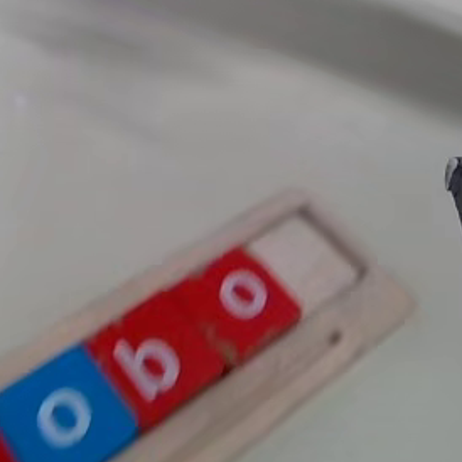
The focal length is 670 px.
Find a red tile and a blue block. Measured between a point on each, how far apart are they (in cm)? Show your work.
Red tile: at (152, 353), depth ≈ 19.7 cm
Blue block: at (63, 420), depth ≈ 18.1 cm
Gap across the image ≈ 2.8 cm
Depth gap = 19.7 - 18.1 = 1.6 cm
Distance = √(gap across the image² + depth gap²) = √(2.8² + 1.6²) = 3.2 cm
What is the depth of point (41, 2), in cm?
31.0
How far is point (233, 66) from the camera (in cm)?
29.6
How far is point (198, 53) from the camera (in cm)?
29.9
